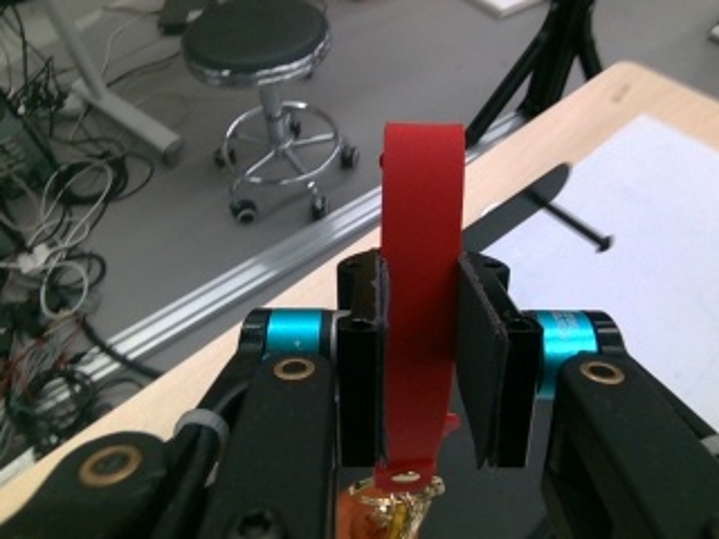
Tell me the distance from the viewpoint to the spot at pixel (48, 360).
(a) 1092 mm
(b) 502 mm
a
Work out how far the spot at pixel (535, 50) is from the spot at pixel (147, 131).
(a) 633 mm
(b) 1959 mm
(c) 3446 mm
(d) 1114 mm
d
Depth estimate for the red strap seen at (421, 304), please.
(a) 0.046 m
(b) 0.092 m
b
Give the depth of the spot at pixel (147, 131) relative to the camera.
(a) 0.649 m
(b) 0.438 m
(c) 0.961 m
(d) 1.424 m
d
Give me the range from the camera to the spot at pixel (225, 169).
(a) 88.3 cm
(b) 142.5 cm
b
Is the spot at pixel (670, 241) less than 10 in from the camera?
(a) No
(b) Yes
a
